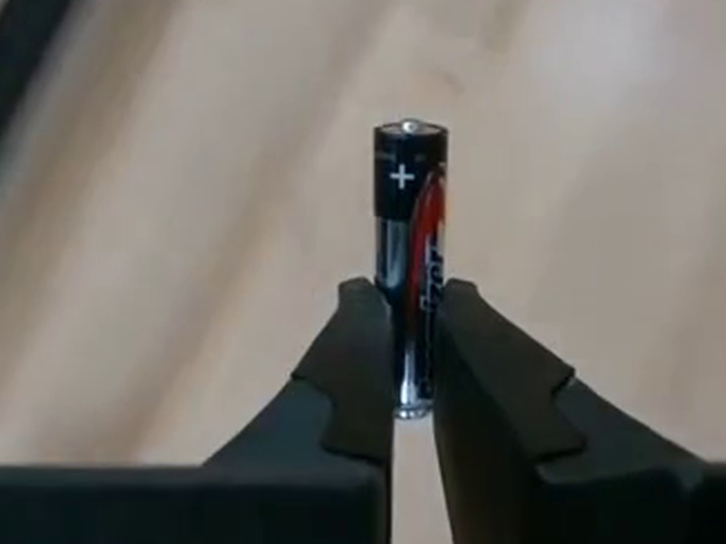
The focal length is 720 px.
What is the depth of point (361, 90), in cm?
24.6
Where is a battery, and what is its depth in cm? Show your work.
Position in the image: (408, 143)
Endpoints: (410, 119), (410, 418)
Apparent size = 418 − 119 = 299 px
Actual size ≈ 4.0 cm
Distance = focal length × actual size ÷ apparent size = 720 × 4.0 ÷ 299 = 9.6 cm
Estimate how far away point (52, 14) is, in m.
0.241
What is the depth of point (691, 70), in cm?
24.4
